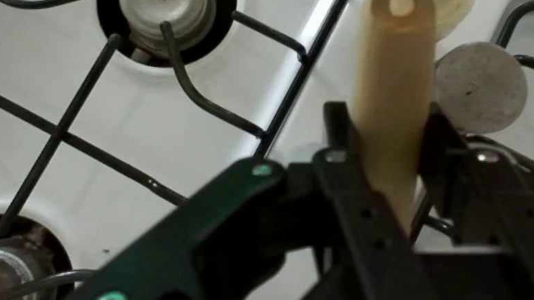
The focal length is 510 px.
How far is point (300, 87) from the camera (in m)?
0.335
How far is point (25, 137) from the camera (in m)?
0.339
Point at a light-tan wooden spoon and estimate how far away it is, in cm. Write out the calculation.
Location: (395, 60)
Endpoints: (354, 95), (429, 106)
Size in pixels = √((429 - 354)² + (106 - 95)²) = 76 px
Physical size ≈ 2.3 cm
Depth = focal length · physical size / size in pixels = 510 · 2.3 / 76 = 15.4 cm
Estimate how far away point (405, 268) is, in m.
0.081
